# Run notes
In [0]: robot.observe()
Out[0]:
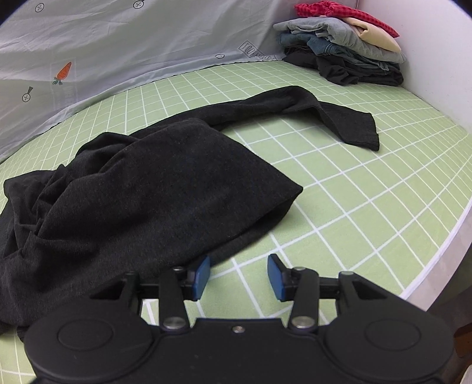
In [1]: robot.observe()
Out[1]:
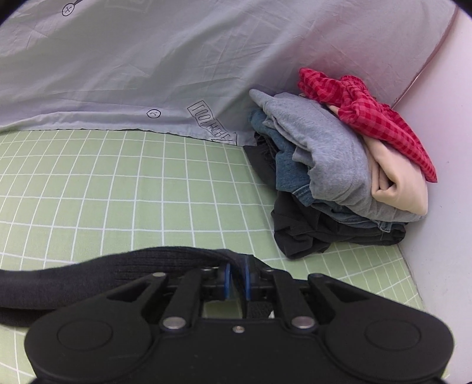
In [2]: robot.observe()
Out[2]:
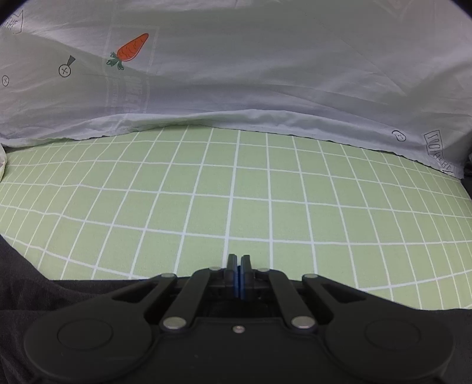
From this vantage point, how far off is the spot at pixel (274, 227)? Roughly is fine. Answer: 0.20 m.
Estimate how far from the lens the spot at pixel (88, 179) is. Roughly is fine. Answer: 0.23 m.
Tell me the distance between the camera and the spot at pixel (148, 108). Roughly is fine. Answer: 0.30 m.
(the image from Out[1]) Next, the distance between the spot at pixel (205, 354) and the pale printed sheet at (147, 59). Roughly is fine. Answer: 0.41 m.
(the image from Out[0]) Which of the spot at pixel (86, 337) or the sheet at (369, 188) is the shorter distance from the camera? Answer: The spot at pixel (86, 337).
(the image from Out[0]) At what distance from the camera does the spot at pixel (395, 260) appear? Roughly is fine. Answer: 0.16 m.
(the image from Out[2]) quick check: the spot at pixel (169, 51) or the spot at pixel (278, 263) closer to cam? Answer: The spot at pixel (278, 263).
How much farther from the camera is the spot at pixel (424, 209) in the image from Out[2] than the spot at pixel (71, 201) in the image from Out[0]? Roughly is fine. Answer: 0.07 m.
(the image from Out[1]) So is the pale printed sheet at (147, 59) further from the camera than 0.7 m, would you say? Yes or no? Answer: No.
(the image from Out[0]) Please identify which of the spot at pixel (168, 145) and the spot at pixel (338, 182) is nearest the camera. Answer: The spot at pixel (168, 145).
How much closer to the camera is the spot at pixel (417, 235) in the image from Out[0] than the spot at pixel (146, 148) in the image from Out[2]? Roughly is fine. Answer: 0.10 m.
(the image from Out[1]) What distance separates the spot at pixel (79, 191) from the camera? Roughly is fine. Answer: 0.25 m.
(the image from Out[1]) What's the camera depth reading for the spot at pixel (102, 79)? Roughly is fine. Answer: 0.30 m.
